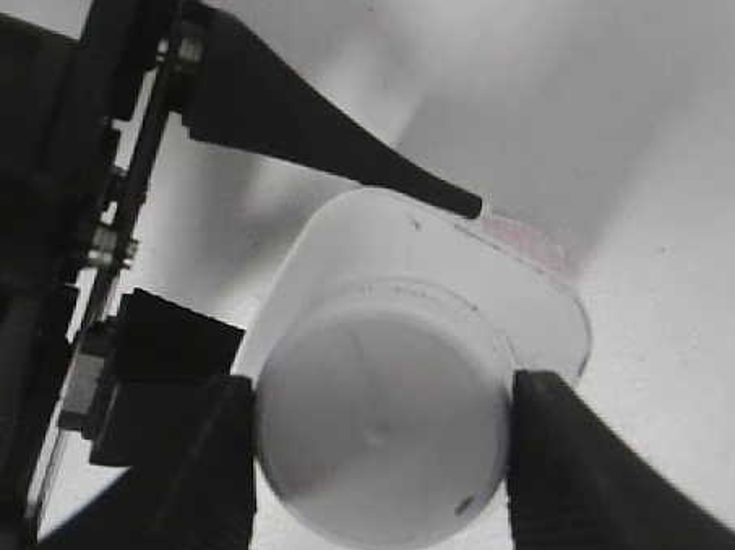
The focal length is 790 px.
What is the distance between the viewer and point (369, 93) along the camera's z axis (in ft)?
0.764

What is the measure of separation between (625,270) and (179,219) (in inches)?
5.37

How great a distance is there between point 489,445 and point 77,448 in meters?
0.200

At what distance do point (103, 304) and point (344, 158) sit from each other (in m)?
0.062

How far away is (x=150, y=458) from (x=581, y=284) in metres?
0.162

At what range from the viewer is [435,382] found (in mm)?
116

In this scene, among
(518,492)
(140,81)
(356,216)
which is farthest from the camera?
(140,81)

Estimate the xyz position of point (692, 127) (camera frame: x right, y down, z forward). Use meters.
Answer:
(0.088, -0.040, 0.213)

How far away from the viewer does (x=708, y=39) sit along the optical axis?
0.208 metres

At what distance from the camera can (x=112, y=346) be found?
6.90 inches

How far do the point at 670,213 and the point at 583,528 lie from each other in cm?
15.3

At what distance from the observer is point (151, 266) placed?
0.847 ft

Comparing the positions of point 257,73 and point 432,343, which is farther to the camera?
point 257,73

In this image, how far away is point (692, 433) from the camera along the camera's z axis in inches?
8.97

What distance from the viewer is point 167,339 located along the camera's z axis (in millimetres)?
192

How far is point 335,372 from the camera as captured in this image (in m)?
0.118

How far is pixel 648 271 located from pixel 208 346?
122 mm

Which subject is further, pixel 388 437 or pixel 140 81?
pixel 140 81

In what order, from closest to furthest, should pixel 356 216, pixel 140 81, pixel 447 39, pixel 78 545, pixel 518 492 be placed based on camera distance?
pixel 78 545
pixel 518 492
pixel 356 216
pixel 140 81
pixel 447 39

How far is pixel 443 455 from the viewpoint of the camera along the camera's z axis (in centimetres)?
11.7

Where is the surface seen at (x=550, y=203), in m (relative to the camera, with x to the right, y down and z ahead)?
(0.052, -0.020, 0.226)

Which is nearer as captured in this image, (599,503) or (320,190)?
(599,503)

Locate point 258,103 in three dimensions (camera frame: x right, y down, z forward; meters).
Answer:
(-0.021, -0.034, 0.156)
